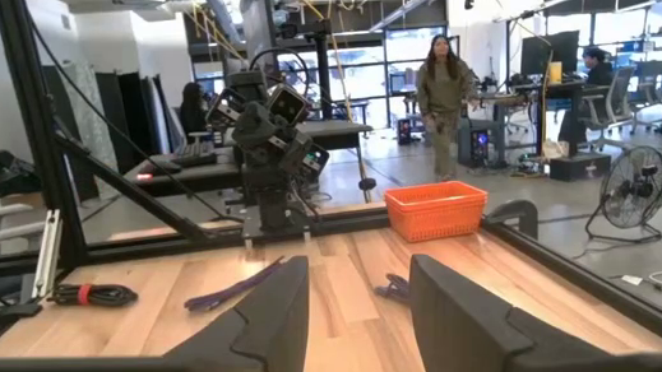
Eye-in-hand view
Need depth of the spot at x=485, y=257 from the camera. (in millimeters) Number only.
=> 619
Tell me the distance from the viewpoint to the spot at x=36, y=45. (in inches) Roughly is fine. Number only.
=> 25
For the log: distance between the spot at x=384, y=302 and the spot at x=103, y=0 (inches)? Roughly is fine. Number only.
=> 223
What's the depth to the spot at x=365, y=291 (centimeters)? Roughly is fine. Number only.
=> 55
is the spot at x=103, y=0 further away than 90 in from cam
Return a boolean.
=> True
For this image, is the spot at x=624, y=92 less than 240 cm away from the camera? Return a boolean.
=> False
